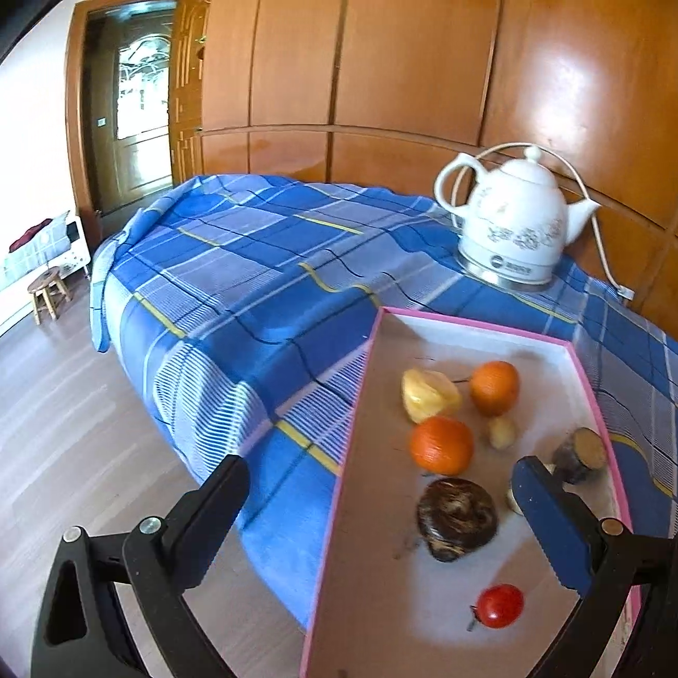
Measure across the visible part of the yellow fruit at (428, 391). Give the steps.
True size ≈ 3.8 cm
Opposite edges: (402, 400), (453, 383)
Size in the image = √((453 - 402)² + (400 - 383)²) = 54 px
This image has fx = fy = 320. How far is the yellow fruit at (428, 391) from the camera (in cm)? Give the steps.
Depth = focal length · true size / size in the image = 320 · 3.8 / 54 = 22.5 cm
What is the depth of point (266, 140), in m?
0.75
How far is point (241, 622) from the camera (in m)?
0.47
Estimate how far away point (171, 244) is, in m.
0.43
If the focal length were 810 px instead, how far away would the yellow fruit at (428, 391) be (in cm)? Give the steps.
Depth = focal length · true size / size in the image = 810 · 3.8 / 54 = 57.0 cm
